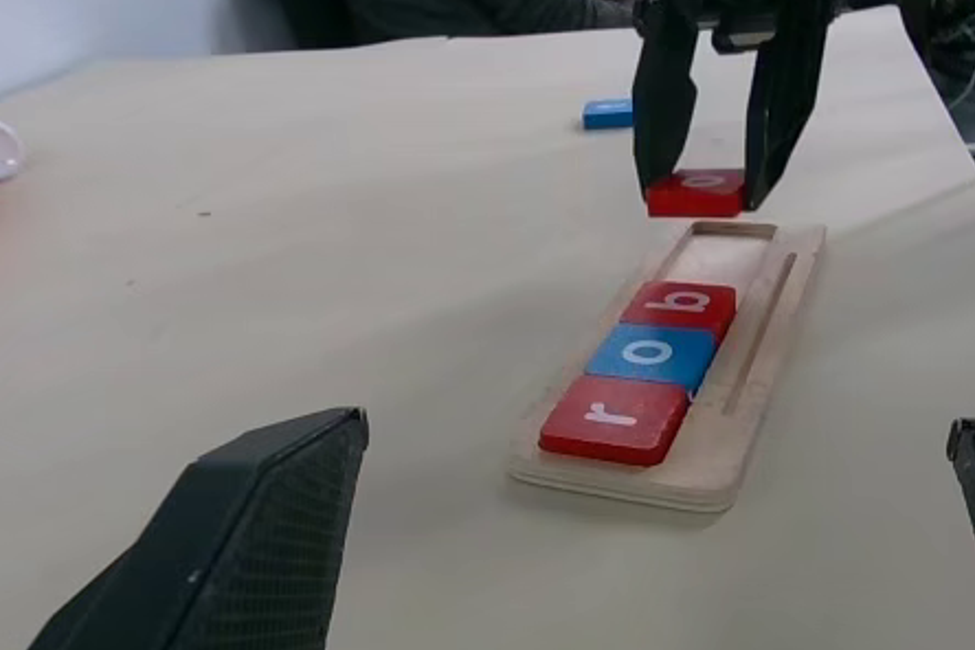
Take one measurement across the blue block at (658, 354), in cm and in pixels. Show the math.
Real size ~ 3.3 cm
Opposite edges: (602, 343), (710, 364)
Size in the image = sqrt((710 - 602)**2 + (364 - 343)**2) = 110 px
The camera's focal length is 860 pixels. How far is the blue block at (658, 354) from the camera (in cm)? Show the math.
Depth = focal length * real size / size in the image = 860 * 3.3 / 110 = 25.8 cm
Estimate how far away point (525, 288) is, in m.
0.32
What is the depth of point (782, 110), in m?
0.28
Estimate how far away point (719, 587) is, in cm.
18.6
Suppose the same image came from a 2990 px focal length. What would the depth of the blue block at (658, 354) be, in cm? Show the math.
Depth = focal length * real size / size in the image = 2990 * 3.3 / 110 = 89.7 cm
